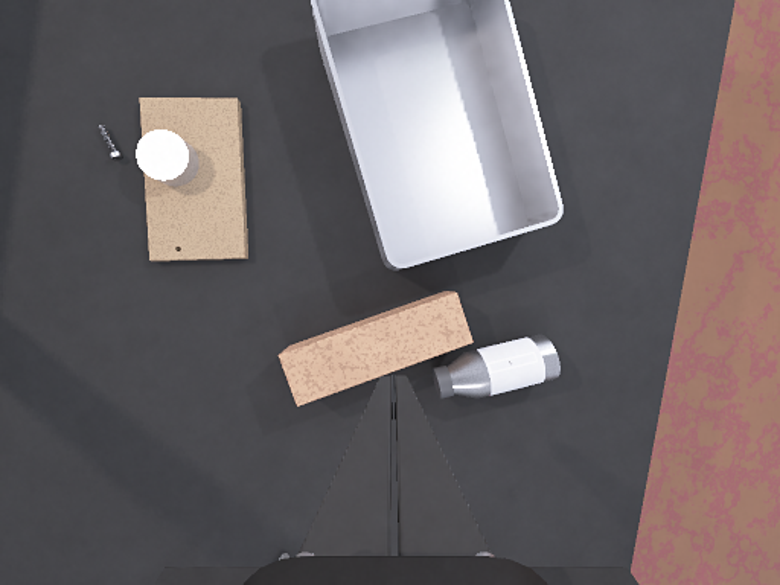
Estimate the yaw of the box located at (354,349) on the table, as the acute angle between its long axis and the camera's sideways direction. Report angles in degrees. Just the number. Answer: 19
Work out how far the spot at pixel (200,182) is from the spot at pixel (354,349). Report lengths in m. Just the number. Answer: 0.219
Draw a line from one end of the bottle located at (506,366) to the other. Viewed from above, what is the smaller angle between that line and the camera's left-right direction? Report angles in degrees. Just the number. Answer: 12
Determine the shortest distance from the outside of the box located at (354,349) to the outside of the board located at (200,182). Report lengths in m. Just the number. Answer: 0.097
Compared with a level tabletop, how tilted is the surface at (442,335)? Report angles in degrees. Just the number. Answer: 0
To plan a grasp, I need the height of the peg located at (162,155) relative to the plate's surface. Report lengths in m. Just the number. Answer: 0.019
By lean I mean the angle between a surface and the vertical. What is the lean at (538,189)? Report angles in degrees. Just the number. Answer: 0
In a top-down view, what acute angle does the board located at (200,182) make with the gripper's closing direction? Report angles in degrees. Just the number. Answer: 88
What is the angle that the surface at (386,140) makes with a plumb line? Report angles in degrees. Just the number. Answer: 90
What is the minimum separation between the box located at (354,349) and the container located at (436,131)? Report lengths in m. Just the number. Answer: 0.035
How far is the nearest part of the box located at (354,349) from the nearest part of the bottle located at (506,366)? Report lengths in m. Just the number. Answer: 0.014
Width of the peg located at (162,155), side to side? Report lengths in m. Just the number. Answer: 0.045
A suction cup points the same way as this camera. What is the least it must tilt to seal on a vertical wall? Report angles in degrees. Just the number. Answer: 85
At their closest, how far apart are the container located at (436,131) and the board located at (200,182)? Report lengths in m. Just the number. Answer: 0.090
